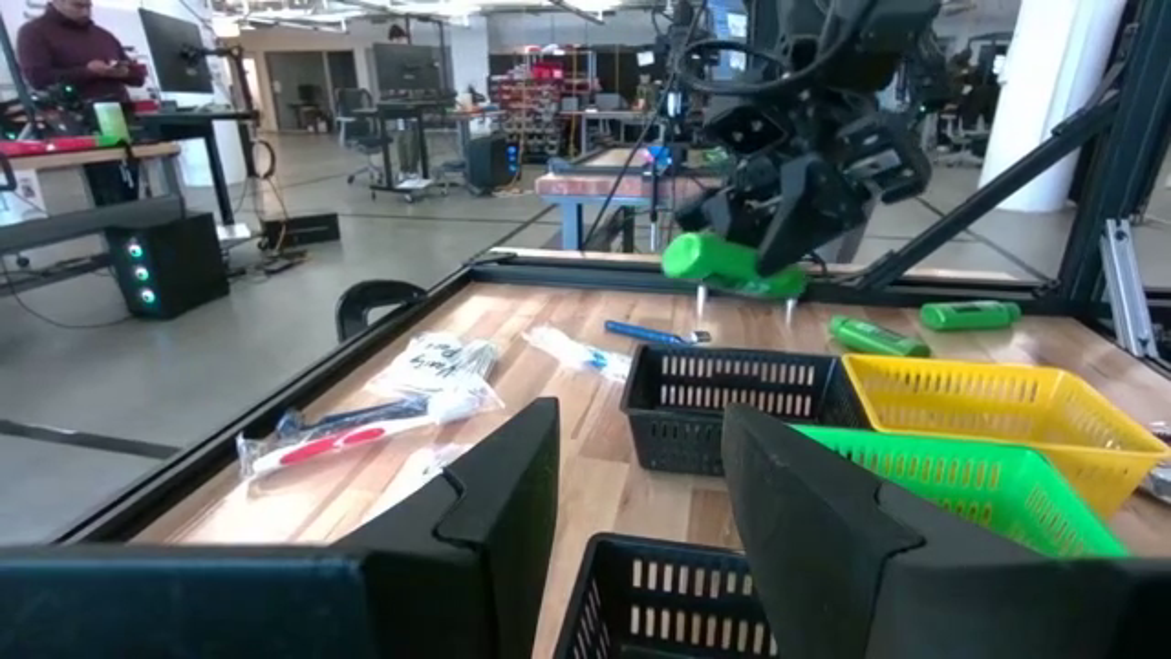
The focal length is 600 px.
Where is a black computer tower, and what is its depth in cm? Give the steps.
Pixel: (165, 255)
Opposite edges: (159, 226), (180, 314)
Apparent size = √((180 − 159)² + (314 − 226)²) = 90 px
Physical size ≈ 42.4 cm
Depth = focal length × physical size ÷ apparent size = 600 × 42.4 ÷ 90 = 282.7 cm
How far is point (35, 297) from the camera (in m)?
3.147
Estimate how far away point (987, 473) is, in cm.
32.3
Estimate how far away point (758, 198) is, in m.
0.424
